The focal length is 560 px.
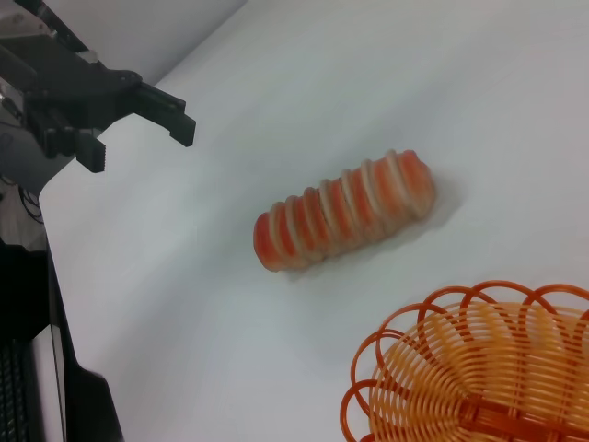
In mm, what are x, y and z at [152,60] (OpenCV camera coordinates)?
(-229, -250, 866)

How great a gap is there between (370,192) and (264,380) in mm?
154

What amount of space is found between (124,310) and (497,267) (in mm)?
355

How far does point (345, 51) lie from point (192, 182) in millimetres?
223

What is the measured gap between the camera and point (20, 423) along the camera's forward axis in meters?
0.54

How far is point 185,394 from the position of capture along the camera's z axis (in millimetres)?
433

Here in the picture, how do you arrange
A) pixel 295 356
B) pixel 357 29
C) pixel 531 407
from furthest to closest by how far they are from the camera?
pixel 357 29
pixel 295 356
pixel 531 407

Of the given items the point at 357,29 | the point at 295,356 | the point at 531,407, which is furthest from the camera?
the point at 357,29

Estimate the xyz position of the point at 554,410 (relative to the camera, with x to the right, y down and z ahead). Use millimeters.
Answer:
(126, 93, 279)

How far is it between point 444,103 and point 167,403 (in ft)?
1.09

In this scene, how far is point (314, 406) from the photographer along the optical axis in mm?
364

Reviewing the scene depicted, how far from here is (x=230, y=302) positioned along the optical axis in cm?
46.9

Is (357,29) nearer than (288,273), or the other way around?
(288,273)

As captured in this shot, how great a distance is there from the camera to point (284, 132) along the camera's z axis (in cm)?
58.4

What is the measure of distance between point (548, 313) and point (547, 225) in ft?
0.24

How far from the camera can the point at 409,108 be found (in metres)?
0.50

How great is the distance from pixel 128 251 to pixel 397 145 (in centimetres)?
31.4

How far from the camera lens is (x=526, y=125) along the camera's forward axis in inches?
16.20

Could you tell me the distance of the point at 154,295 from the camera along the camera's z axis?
53.3 cm

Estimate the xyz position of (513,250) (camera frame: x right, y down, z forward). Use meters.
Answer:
(0.134, 0.018, 0.355)

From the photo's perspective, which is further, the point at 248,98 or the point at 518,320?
the point at 248,98

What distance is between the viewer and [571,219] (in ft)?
1.14

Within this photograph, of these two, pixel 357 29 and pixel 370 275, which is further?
pixel 357 29
